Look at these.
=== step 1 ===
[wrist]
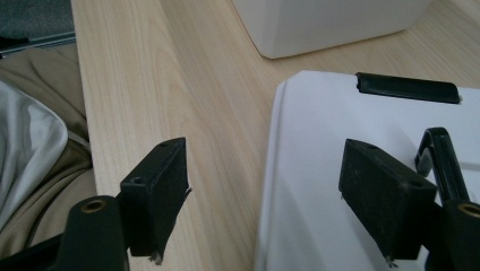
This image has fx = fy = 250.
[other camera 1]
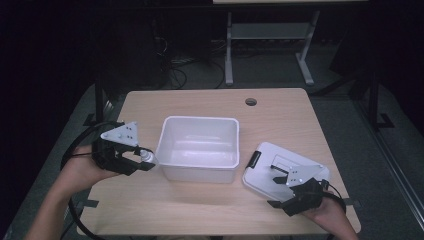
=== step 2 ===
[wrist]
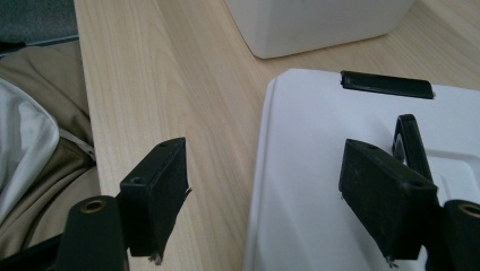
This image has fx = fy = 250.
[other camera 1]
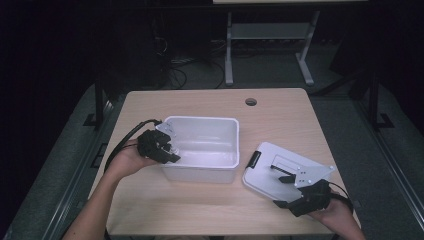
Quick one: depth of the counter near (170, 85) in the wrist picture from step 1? about 20.4cm
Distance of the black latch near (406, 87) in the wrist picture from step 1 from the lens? about 16.7cm
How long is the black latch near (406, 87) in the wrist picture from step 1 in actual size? about 6.6cm
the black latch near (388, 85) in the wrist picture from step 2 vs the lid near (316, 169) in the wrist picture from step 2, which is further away the black latch
